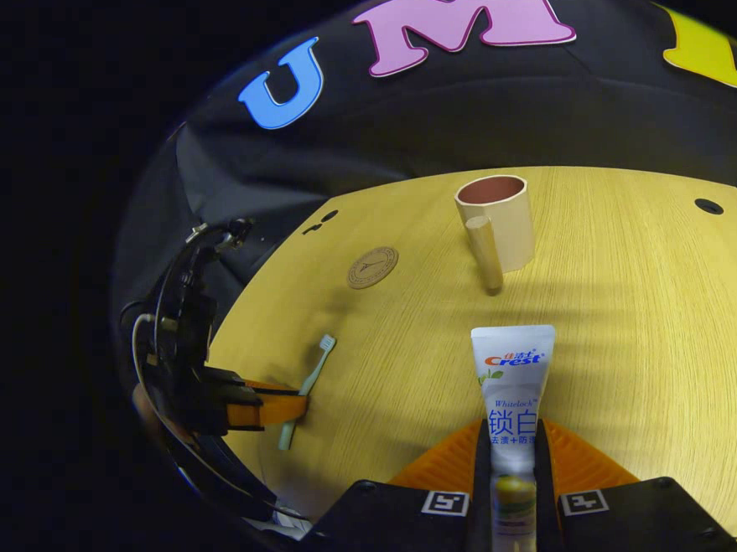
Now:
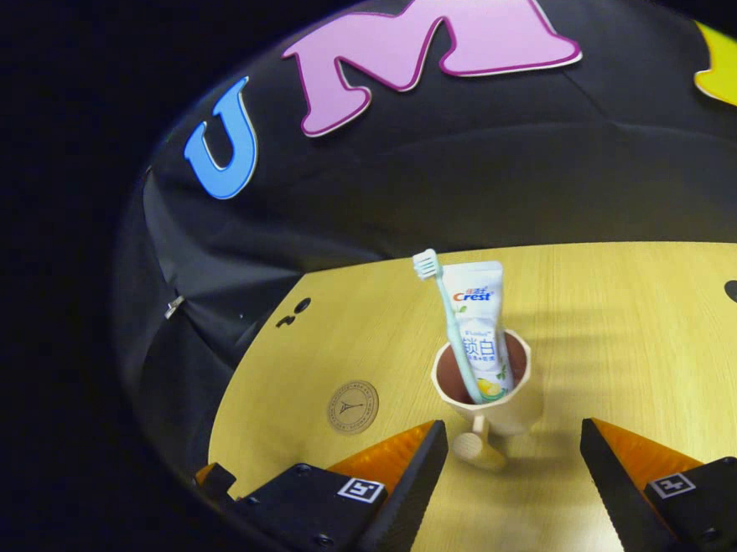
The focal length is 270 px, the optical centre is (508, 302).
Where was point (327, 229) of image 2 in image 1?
[364, 151]
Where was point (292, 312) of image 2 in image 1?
[319, 222]
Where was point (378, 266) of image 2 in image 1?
[403, 184]
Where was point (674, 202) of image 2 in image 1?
[648, 139]
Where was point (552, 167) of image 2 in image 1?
[552, 106]
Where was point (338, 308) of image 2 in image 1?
[364, 212]
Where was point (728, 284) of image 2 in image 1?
[698, 200]
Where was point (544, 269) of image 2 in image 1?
[542, 181]
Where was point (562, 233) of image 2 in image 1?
[558, 158]
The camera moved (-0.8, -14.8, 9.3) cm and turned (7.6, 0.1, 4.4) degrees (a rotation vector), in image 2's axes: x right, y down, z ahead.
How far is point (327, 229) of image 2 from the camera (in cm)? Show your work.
Same point in image 1: (364, 151)
Lens distortion: too large to triangulate
Depth by eye ≈ 43.2 cm
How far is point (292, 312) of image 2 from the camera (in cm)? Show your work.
Same point in image 1: (319, 222)
Lens distortion: too large to triangulate
Depth by eye ≈ 49.9 cm
